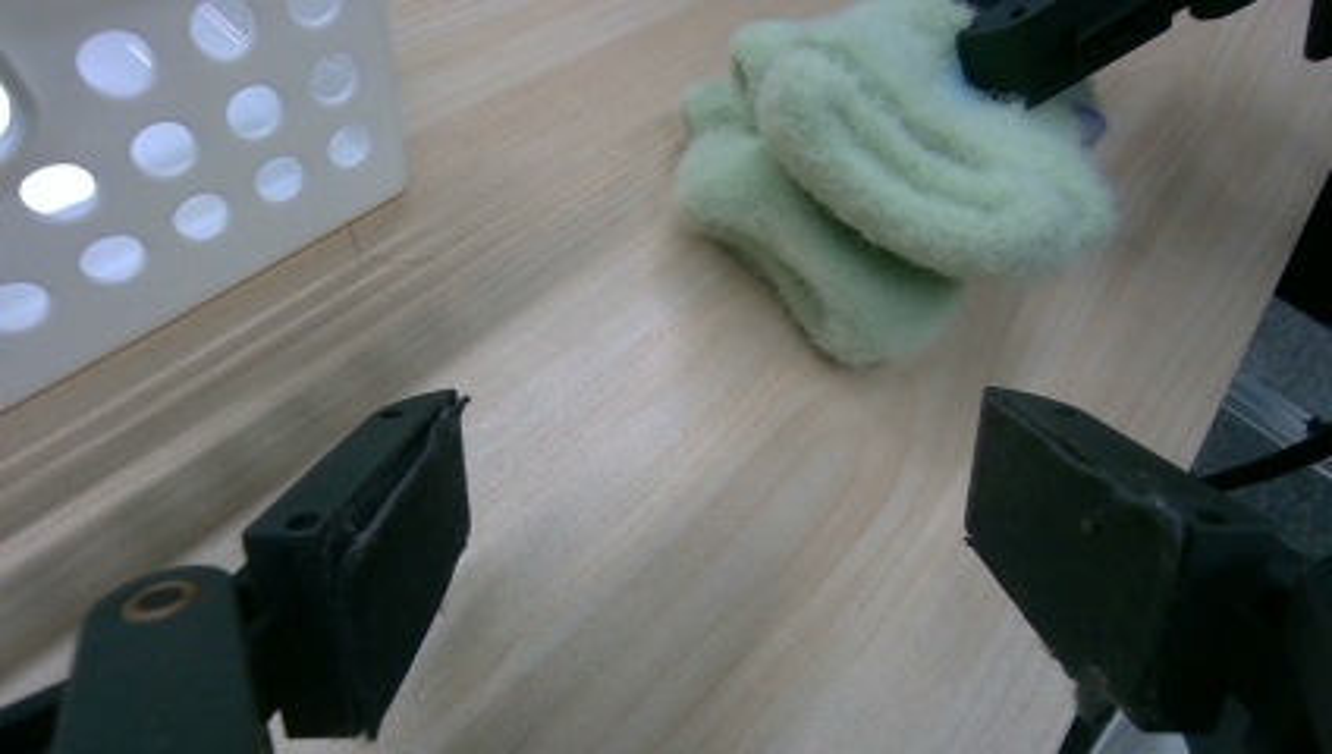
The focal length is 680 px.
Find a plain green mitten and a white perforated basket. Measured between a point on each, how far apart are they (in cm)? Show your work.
Plain green mitten: at (871, 306), depth ~ 13.8 cm
White perforated basket: at (202, 124), depth ~ 10.7 cm
Offset across the image ~ 11.8 cm
Depth offset = 13.8 - 10.7 = 3.1 cm
Distance = sqrt(offset across the image**2 + depth offset**2) = sqrt(11.8**2 + 3.1**2) = 12.2 cm
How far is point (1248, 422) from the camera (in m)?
0.97
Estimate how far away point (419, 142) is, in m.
0.17
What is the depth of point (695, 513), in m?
0.13
